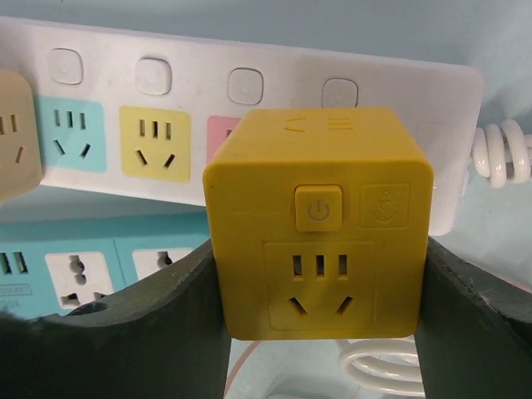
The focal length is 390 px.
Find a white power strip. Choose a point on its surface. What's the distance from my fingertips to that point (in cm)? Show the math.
Where the fingertips would meet: pixel (322, 233), depth ≈ 14.9 cm
White power strip: pixel (131, 86), depth ≈ 17.5 cm
Forward = object depth - fingertip depth = 17.5 - 14.9 = 2.6 cm
Right of the fingertips ≈ -8.6 cm
Down from the fingertips ≈ -6.3 cm
Total distance = √(forward² + right² + down²) = √(2.6² + (-8.6)² + (-6.3)²) = 11.0 cm
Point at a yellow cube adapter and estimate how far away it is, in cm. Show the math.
Location: (319, 175)
Edges: (209, 225), (428, 221)
Apparent size = √((428 - 209)² + (225 - 221)²) = 219 px
True size ≈ 5.6 cm
Distance from the camera = focal length × true size / apparent size = 390 × 5.6 / 219 = 10.0 cm
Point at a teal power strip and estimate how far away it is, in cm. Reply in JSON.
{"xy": [29, 269], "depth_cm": 20.8}
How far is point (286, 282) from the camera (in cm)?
10.6
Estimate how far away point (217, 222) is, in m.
0.100
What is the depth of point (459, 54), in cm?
18.9
